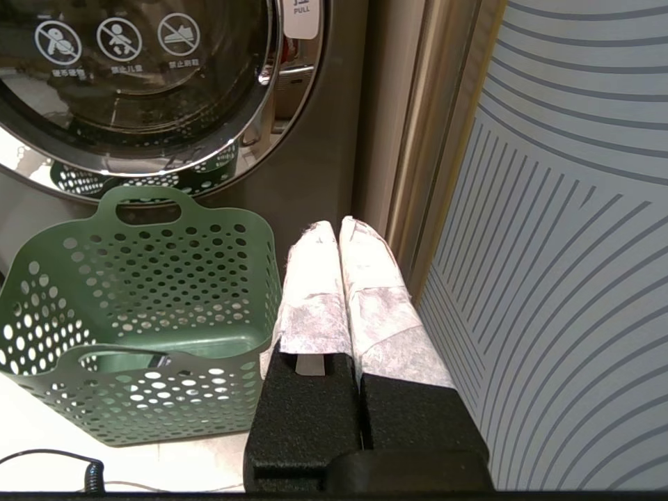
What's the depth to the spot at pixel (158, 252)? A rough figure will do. 29in
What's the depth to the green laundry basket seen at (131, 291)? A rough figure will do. 31in
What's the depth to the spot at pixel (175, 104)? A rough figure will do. 25in
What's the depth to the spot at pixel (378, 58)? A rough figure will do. 28in
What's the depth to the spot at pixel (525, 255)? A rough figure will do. 13in
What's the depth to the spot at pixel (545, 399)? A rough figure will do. 13in
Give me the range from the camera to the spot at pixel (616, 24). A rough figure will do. 9in
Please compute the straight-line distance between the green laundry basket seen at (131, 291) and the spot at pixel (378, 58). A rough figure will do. 23in
